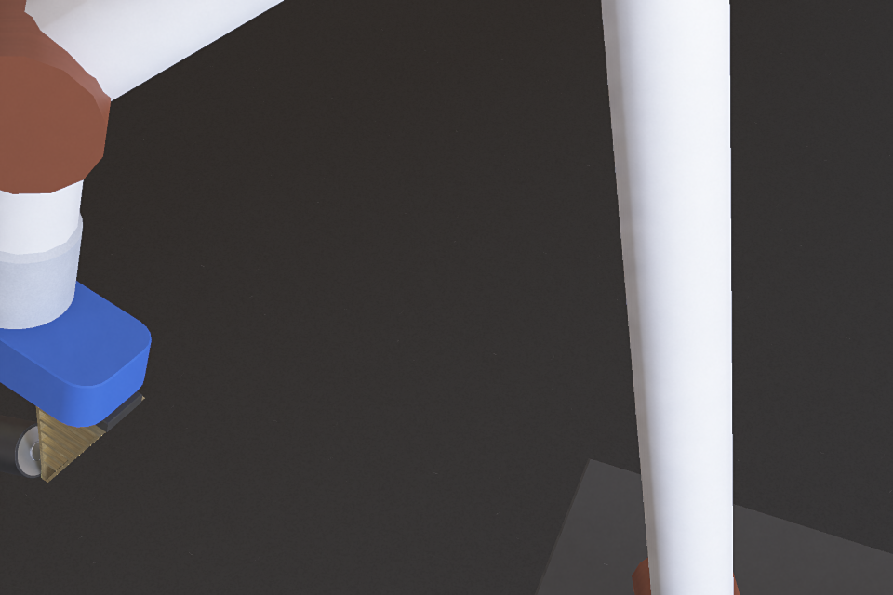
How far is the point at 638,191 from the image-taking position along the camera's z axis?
0.551 metres

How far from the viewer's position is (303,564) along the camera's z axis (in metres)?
1.880

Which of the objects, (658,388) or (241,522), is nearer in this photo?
(658,388)

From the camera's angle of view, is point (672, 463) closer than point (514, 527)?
Yes

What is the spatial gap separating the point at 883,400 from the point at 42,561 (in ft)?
4.240

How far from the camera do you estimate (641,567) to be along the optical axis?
82.4 cm

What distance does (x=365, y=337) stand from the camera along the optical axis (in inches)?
86.52

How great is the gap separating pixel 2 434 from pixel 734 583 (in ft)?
1.430

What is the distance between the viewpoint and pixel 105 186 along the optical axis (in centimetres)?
244.3

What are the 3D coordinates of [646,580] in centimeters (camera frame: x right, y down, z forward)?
(12.0, 17.0, 81.5)

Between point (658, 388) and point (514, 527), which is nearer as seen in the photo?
point (658, 388)

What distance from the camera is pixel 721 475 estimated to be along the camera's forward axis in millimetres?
686

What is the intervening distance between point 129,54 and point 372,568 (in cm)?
147.8

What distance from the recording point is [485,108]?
265.8cm

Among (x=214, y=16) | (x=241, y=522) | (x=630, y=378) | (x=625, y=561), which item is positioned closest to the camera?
(x=214, y=16)

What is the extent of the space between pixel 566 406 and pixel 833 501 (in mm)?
420

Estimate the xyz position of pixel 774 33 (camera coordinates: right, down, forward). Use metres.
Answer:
(0.699, -0.564, 2.893)

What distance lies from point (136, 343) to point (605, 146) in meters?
2.079

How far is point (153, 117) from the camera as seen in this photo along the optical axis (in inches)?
102.13

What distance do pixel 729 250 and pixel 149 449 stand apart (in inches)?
61.15

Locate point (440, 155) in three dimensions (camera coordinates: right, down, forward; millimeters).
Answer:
(-11, -266, 2545)

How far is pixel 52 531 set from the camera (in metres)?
1.903

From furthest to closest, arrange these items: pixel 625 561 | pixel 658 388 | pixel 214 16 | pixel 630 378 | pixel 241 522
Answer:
pixel 630 378 → pixel 241 522 → pixel 625 561 → pixel 658 388 → pixel 214 16
